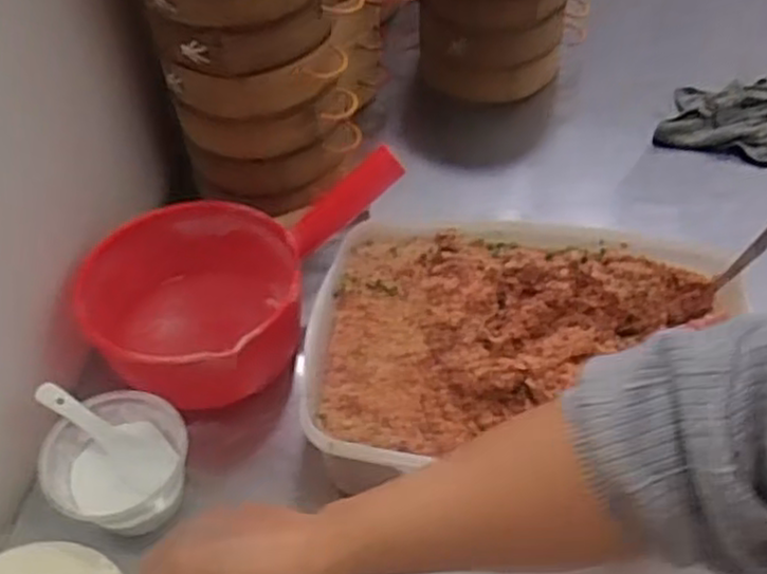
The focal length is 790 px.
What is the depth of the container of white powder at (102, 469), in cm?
66.3
